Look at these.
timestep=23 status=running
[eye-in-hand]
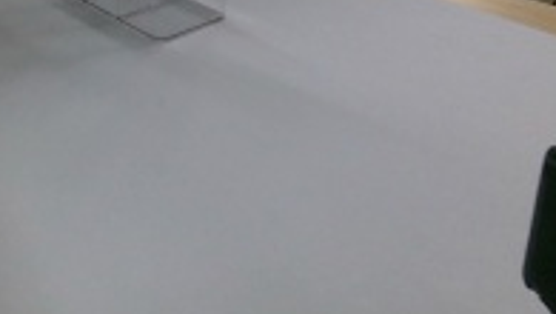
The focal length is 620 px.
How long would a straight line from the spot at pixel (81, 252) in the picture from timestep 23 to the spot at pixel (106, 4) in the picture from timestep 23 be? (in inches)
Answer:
8.4 inches
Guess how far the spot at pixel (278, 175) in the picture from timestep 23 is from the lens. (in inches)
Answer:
10.8 inches
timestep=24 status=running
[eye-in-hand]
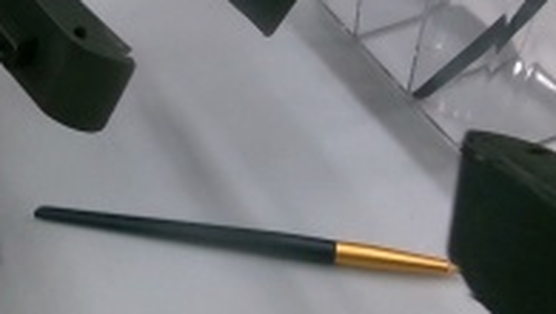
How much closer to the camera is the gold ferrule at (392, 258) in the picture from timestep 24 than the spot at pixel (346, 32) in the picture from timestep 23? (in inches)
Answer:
7.3 inches
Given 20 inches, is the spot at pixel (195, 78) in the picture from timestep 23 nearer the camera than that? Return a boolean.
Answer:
True
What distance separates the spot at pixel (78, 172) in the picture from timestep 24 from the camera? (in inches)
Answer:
9.3 inches
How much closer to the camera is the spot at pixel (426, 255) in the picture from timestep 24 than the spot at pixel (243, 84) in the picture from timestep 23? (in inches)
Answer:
4.9 inches
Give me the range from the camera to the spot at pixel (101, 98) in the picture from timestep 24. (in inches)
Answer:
4.6 inches
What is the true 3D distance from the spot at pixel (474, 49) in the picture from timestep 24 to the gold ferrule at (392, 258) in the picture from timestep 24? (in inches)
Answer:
2.9 inches
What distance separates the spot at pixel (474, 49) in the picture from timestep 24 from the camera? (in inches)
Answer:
8.5 inches
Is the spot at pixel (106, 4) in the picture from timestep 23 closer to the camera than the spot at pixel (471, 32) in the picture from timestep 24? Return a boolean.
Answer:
False
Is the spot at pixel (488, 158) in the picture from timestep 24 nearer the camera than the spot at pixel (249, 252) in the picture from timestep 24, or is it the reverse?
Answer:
The spot at pixel (488, 158) in the picture from timestep 24
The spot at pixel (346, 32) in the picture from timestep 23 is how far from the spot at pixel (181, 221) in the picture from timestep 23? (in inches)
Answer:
7.9 inches
